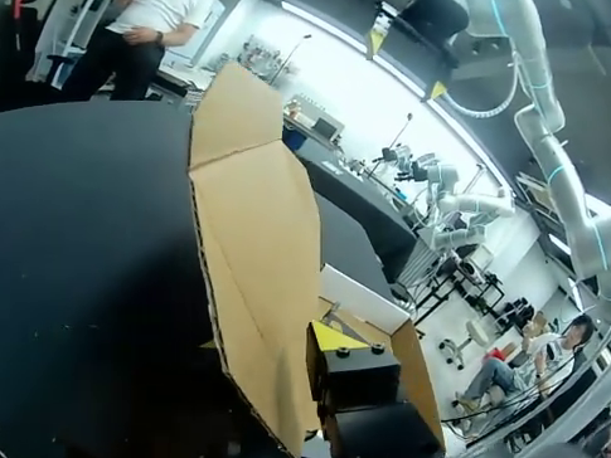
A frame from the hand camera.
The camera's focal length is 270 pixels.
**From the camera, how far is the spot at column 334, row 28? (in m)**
3.332 meters

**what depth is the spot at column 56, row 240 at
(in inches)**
5.4 inches

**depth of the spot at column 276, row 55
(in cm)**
391.7 centimeters

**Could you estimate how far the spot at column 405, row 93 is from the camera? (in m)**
3.941 meters

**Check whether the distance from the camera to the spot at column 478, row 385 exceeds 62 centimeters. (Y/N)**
Y

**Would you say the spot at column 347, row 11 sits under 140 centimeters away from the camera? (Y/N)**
N

